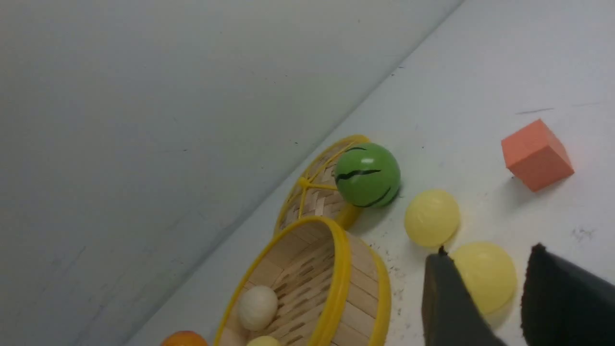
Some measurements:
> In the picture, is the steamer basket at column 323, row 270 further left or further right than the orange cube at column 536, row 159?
Left
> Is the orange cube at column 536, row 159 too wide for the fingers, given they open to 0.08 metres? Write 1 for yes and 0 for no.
0
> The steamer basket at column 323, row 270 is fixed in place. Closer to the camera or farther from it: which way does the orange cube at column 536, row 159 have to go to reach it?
Farther
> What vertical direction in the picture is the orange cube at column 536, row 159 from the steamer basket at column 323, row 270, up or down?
Up
